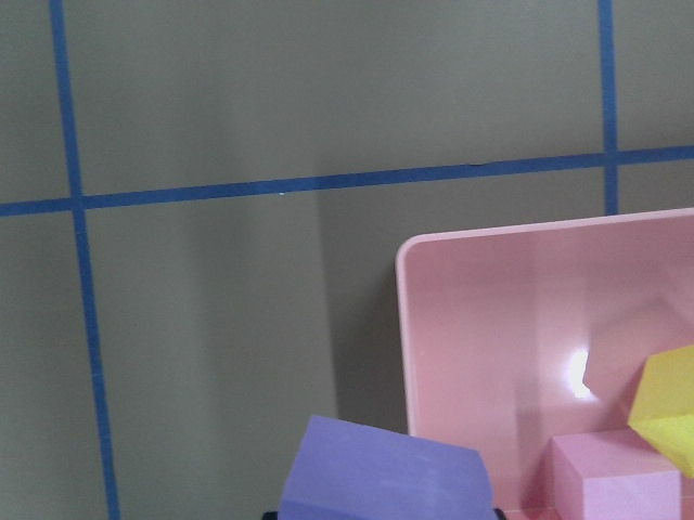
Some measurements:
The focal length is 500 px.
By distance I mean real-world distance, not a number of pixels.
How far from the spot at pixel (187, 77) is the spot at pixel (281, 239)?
Somewhere around 5.2 in.
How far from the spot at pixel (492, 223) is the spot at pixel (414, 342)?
Somewhere around 4.1 in.
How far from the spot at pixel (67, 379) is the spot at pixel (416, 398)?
Somewhere around 10.3 in.
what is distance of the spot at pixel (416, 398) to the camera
It's 14.5 in away.
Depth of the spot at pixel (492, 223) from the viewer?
14.3 in from the camera.
